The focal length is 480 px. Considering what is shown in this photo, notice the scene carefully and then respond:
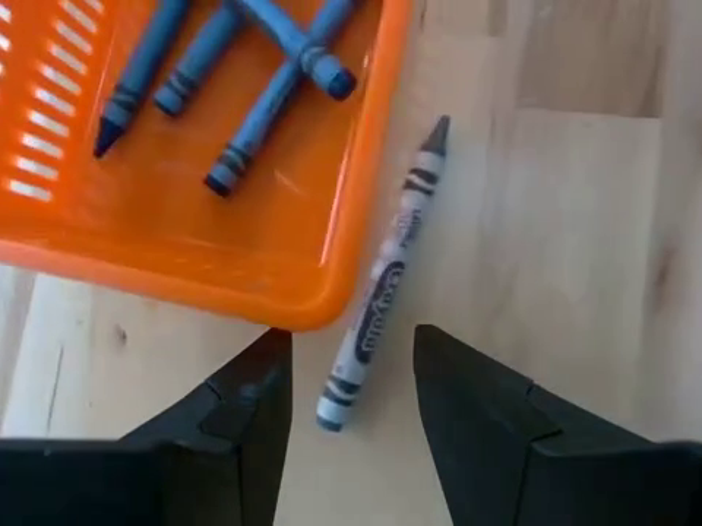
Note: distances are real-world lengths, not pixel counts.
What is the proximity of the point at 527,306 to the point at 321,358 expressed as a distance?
0.057m

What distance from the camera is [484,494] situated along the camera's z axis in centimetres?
7.3

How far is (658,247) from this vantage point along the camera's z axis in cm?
12.8

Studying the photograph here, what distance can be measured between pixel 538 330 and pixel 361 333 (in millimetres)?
46

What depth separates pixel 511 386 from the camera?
7.6 centimetres

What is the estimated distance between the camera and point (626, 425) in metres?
0.123

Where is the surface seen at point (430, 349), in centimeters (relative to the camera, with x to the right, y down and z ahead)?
(1.5, 1.7, 9.2)

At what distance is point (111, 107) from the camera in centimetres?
13.6

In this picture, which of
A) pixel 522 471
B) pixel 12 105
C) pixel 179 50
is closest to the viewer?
pixel 522 471

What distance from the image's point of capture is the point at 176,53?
0.471 feet

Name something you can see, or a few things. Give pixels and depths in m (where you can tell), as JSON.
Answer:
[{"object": "orange mesh basket", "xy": [300, 250]}, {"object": "grey paper-wrapped crayon", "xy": [385, 297], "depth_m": 0.128}]

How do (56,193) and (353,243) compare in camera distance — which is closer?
(353,243)

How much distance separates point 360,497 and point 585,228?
0.306 ft

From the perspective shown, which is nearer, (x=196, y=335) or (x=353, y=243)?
(x=353, y=243)

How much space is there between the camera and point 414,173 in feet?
0.434

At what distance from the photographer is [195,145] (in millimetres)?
141

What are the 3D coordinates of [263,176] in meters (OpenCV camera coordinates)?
(-0.026, -0.026, 0.139)

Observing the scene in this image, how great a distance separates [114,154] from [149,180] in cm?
1.5
